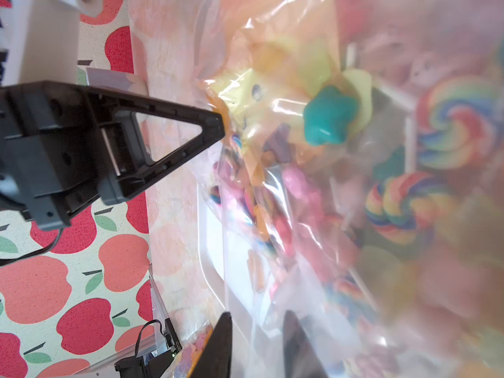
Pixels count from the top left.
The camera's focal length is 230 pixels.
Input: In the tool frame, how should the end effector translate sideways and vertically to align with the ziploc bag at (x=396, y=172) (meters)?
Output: Aligning the claw with the ziploc bag at (x=396, y=172) in the gripper frame takes 0.049m to the right and 0.059m up.
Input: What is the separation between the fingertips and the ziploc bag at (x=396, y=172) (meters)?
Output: Right now, the ziploc bag at (x=396, y=172) is 0.078m from the gripper tips.
